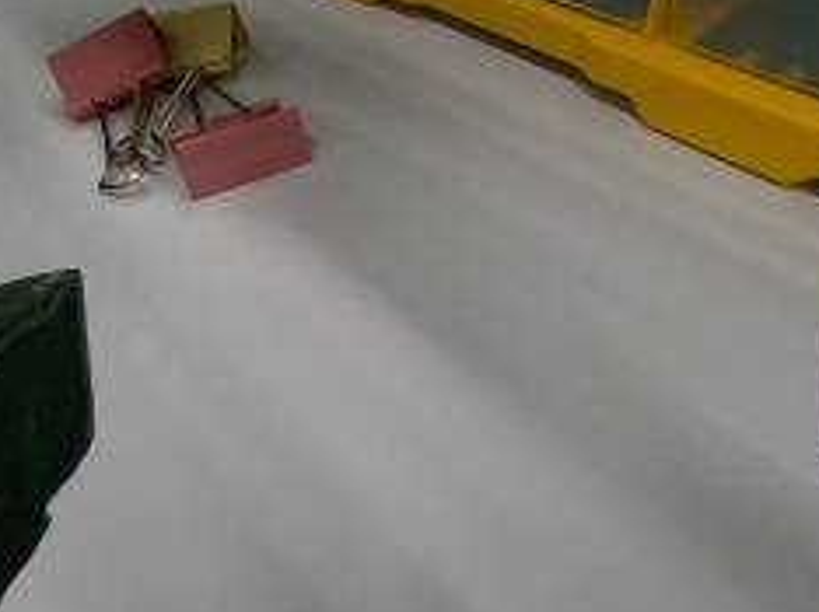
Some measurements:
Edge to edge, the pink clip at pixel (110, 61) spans 2.8 centimeters.
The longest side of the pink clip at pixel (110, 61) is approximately 4.1 centimeters.
